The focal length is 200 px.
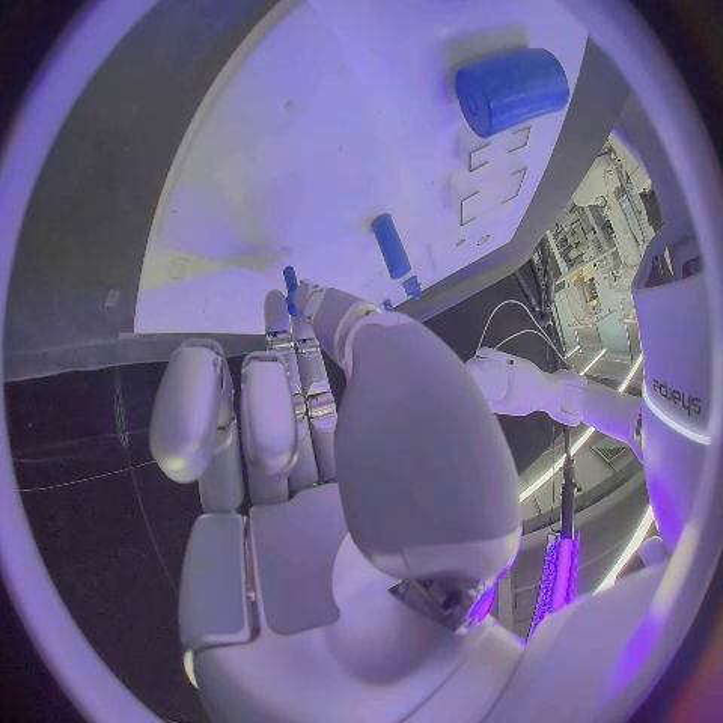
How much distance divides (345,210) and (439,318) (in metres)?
0.680

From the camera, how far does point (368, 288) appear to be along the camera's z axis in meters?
0.277

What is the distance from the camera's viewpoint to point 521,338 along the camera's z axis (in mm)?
620

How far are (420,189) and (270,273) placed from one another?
0.452 feet

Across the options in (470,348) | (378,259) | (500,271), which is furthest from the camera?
(470,348)

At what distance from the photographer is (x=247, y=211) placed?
0.331 ft

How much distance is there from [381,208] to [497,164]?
0.098 meters

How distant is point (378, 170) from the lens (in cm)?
10.9

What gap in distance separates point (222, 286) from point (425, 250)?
0.223 meters

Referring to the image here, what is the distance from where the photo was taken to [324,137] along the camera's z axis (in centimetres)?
7.9

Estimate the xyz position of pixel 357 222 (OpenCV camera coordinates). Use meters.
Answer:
(0.003, -0.089, 0.150)

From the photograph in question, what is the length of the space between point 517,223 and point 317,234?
0.320 m

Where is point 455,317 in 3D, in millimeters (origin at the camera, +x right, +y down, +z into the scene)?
(383, -132, 706)

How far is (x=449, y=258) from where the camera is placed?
0.272m

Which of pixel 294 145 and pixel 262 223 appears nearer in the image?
pixel 294 145

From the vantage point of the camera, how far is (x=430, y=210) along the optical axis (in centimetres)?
16.0

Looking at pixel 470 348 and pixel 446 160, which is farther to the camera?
pixel 470 348

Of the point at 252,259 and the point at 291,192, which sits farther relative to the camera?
the point at 252,259

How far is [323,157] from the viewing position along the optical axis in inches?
3.52

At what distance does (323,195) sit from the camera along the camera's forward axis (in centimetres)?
11.4

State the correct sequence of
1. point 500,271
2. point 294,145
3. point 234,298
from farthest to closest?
1. point 500,271
2. point 234,298
3. point 294,145

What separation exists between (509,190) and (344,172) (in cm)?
15.0

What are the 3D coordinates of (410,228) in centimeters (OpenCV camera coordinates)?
(5.5, -10.3, 17.8)
